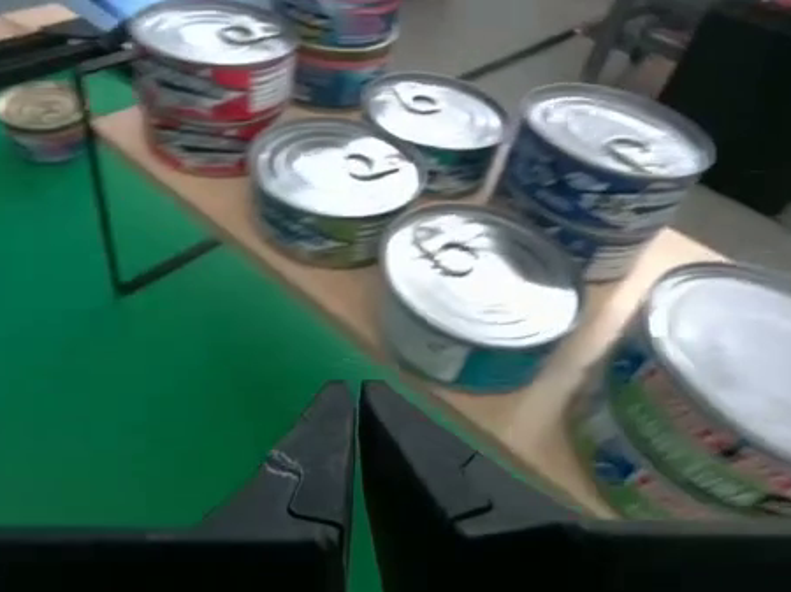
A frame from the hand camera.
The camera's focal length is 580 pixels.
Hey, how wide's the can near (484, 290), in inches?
It measures about 3.1 in.

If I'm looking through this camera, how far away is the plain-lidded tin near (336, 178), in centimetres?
26.7 cm from the camera.

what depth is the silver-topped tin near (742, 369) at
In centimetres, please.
It's about 17.4 cm away.

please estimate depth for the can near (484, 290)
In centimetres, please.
Estimated at 22.6 cm.

